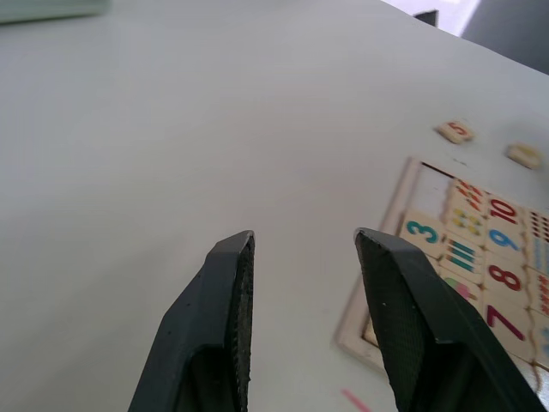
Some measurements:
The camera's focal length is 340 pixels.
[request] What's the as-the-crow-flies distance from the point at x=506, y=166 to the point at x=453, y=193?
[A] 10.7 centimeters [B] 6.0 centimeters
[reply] [A]
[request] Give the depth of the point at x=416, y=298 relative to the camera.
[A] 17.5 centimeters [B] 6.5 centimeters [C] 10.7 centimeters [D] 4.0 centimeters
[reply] [B]
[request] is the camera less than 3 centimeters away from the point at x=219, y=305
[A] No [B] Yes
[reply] [A]
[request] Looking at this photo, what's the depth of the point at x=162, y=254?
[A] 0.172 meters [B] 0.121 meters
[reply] [A]
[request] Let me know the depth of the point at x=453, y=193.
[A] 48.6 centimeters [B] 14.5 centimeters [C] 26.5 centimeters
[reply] [C]
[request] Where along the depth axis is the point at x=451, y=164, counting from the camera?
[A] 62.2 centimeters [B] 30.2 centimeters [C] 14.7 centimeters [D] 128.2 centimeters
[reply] [B]
